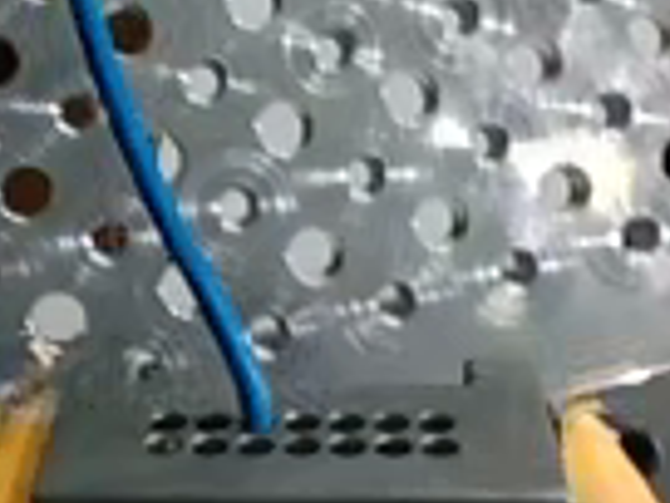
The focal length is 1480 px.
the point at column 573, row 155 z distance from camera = 23.1 cm.
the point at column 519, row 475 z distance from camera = 11.3 cm.
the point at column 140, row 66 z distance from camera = 22.0 cm.
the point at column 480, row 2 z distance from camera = 22.8 cm.
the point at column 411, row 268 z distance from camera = 22.8 cm.
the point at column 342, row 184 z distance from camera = 22.5 cm.
